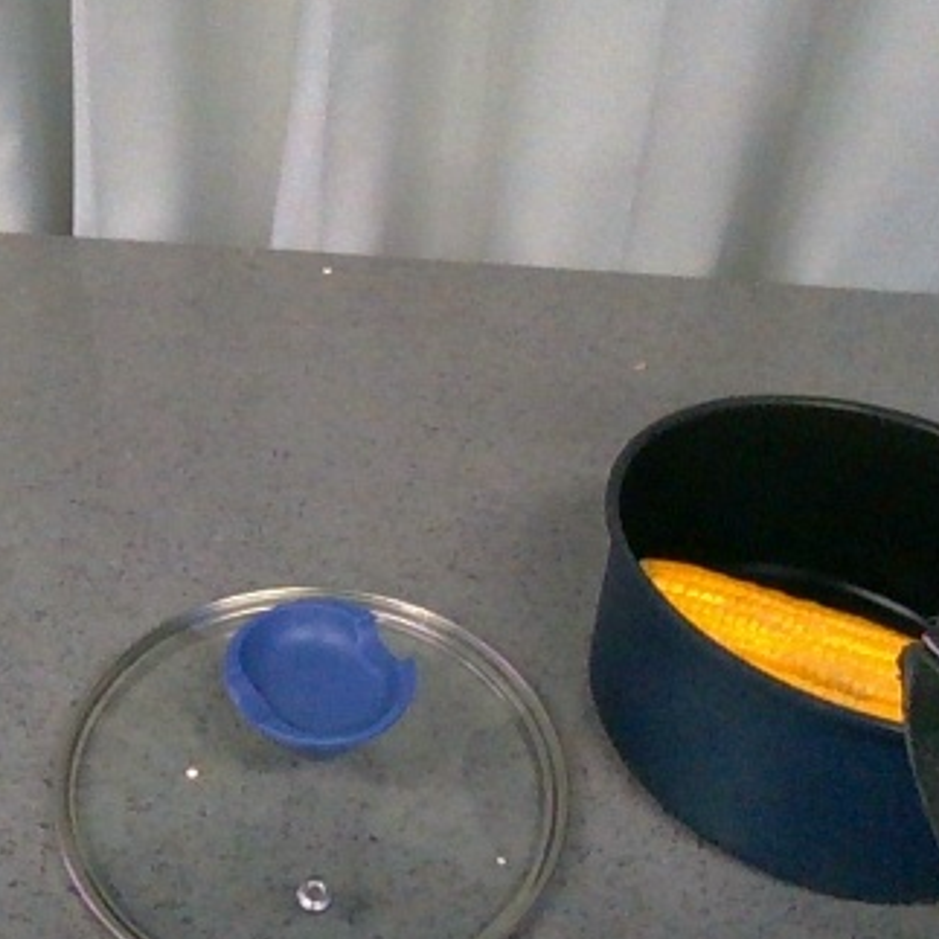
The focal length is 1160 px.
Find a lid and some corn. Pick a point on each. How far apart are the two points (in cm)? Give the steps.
Lid: at (286, 870), depth ≈ 35.8 cm
Corn: at (835, 658), depth ≈ 38.1 cm
Difference in the image plane ≈ 19.1 cm
Depth difference = 38.1 − 35.8 = 2.3 cm
Straight-line distance = √(difference in the image plane² + depth difference²) = √(19.1² + 2.3²) = 19.2 cm
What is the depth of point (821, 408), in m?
0.431
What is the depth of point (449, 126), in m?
0.713
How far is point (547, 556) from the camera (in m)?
0.493
